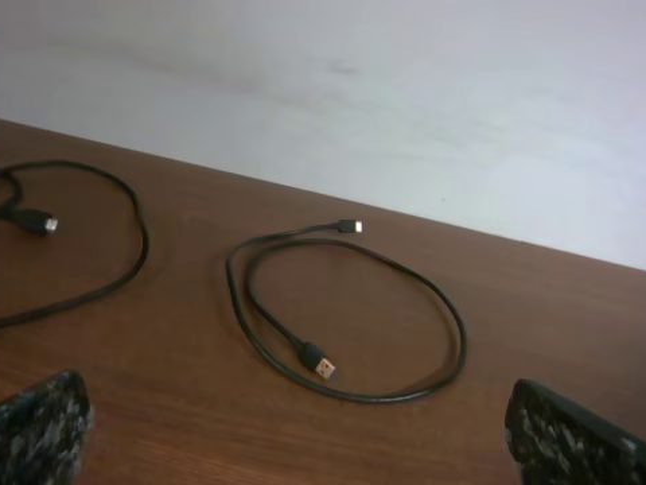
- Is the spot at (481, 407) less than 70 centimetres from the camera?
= Yes.
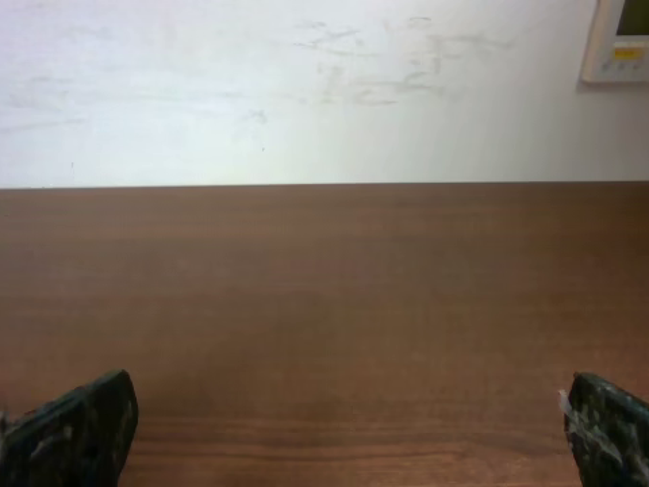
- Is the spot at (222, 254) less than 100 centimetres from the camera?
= Yes.
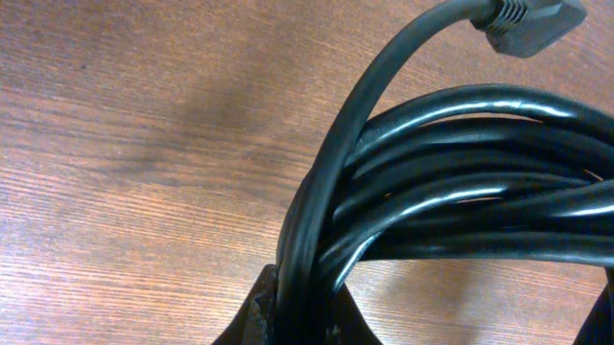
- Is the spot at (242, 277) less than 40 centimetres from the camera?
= Yes.
